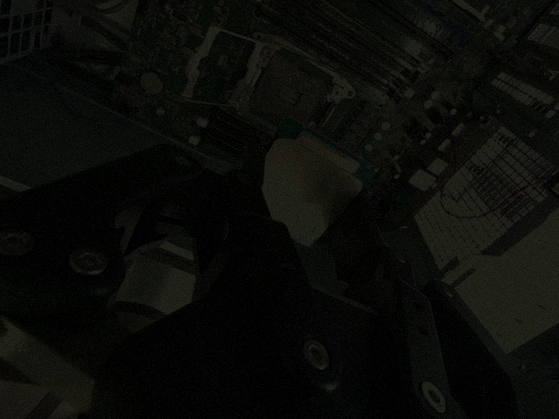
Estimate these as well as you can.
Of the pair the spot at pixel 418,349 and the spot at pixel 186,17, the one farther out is the spot at pixel 186,17.
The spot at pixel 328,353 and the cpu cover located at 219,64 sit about 28.9 centimeters from each other.
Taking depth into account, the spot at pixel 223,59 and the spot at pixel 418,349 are 28.5 centimeters apart.
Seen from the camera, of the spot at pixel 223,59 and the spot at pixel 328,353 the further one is the spot at pixel 223,59.
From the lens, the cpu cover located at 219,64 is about 30.1 centimeters away.
